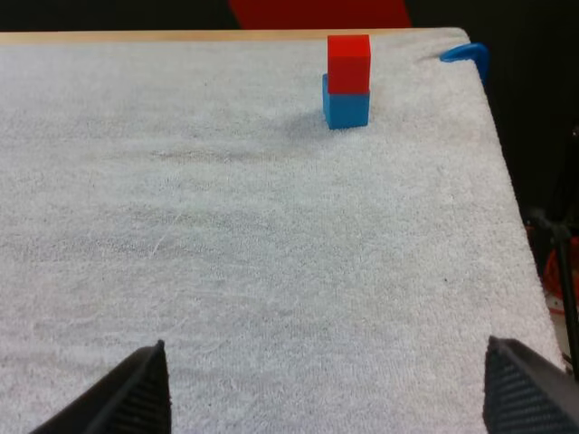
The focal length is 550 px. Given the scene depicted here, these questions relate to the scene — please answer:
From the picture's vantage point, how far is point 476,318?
0.379 meters

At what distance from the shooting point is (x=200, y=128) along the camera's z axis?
55.4 cm

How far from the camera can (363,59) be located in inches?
19.44

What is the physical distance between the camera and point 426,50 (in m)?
0.643

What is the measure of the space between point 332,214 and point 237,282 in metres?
0.102

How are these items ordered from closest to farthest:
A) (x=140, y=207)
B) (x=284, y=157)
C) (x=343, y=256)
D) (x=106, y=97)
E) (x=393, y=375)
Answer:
1. (x=393, y=375)
2. (x=343, y=256)
3. (x=140, y=207)
4. (x=284, y=157)
5. (x=106, y=97)

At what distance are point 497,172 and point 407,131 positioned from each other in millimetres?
95

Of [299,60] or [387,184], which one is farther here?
[299,60]

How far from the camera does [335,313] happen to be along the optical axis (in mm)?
387

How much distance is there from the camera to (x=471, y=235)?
0.434 meters

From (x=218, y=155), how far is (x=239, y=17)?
1.906 feet

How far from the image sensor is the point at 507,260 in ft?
1.358

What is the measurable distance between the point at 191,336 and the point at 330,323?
96 mm

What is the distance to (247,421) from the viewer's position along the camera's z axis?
334 millimetres

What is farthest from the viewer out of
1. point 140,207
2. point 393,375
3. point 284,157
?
point 284,157

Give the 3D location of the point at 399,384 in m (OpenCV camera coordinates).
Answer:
(0.065, 0.100, 0.346)

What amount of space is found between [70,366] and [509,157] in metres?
1.035

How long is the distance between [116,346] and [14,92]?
15.20 inches

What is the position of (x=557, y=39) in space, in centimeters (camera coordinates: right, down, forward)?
(46.1, -32.9, 97.9)

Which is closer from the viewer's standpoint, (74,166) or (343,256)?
(343,256)

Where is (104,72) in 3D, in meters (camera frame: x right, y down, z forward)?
(-0.221, -0.177, 0.642)

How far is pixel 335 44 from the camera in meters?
0.507
